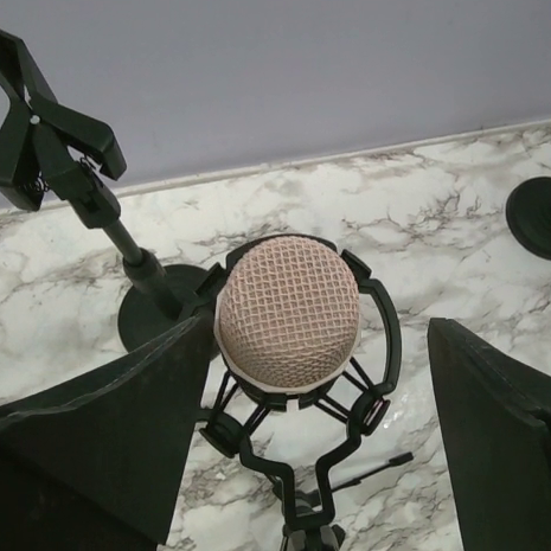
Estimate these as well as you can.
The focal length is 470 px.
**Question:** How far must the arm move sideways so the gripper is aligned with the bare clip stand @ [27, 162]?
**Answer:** 0.125m to the left

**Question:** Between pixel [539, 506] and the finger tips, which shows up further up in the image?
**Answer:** the finger tips

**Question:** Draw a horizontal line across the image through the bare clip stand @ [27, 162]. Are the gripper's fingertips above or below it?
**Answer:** below

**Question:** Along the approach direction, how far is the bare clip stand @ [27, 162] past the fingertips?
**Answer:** 0.076m

